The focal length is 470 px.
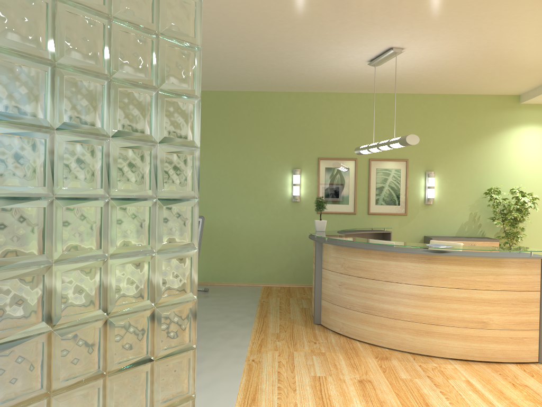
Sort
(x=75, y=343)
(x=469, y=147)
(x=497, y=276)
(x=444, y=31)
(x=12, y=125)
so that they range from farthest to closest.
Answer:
1. (x=469, y=147)
2. (x=444, y=31)
3. (x=497, y=276)
4. (x=75, y=343)
5. (x=12, y=125)

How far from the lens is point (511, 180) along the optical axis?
8.34m

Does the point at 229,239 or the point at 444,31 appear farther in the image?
the point at 229,239

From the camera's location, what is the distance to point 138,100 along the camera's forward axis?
1.66 metres

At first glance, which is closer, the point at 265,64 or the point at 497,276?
the point at 497,276

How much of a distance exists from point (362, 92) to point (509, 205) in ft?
10.3

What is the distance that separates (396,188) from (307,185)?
1577mm

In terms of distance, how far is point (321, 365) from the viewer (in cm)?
453

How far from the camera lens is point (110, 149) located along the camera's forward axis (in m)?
1.57

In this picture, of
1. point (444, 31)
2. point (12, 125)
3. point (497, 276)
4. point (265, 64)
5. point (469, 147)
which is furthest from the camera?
point (469, 147)

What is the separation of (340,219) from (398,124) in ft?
6.53

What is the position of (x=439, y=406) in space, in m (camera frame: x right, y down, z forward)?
(1.32, 1.59, 3.68)

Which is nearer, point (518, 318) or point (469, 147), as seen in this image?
point (518, 318)

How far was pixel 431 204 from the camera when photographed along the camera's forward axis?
8.38 metres

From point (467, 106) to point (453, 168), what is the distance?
3.71 ft

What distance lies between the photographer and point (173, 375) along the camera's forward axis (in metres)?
1.80

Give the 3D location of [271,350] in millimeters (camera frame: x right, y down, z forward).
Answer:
(3, 1545, 4936)

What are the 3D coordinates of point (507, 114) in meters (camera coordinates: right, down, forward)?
(4.19, -1.58, 8.32)

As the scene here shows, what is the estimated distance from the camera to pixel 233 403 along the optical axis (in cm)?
367

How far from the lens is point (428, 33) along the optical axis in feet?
17.5

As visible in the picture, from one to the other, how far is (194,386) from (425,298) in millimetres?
3525

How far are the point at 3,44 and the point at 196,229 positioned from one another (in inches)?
35.7

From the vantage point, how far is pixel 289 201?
843 centimetres
